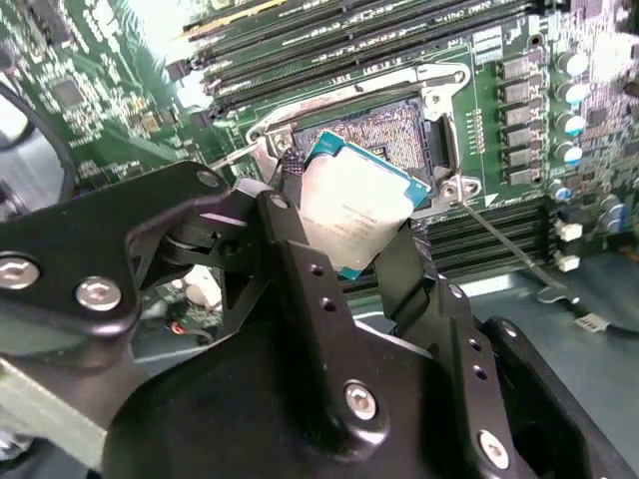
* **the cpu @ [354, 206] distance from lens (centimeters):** 14.4
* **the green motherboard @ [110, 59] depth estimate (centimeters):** 16.9
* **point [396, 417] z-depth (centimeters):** 7.0
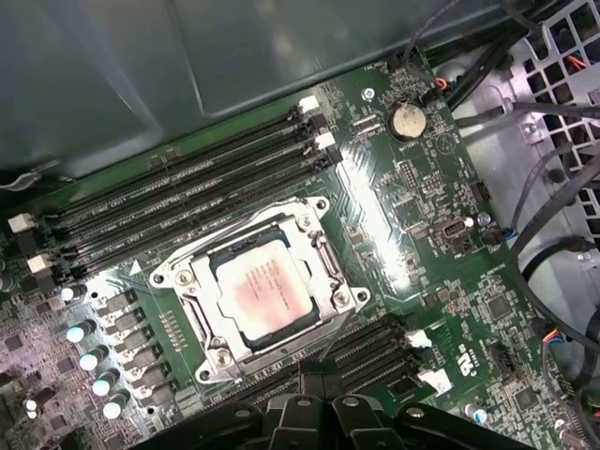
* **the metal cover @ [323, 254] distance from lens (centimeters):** 20.0
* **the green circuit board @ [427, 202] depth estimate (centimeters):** 21.7
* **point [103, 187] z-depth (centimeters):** 18.8
